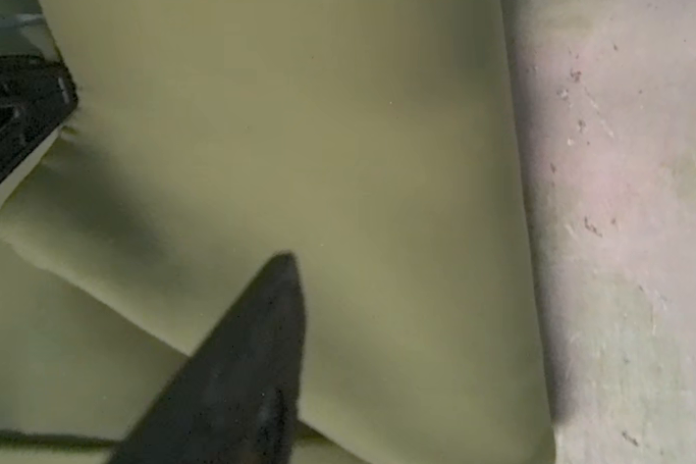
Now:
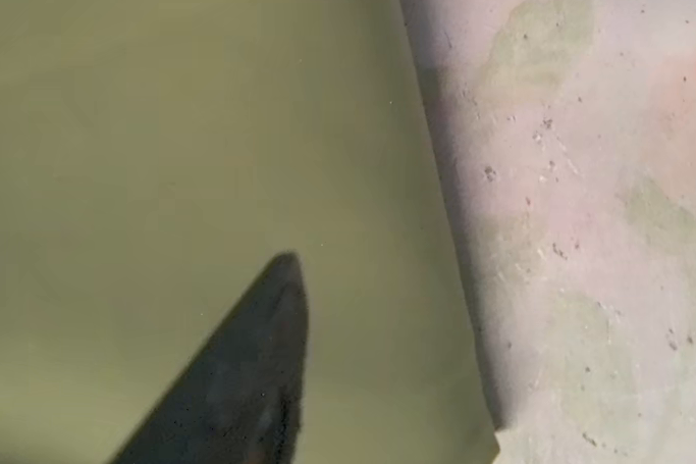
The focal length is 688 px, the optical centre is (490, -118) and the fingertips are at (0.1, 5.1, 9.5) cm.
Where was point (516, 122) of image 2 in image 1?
[536, 75]
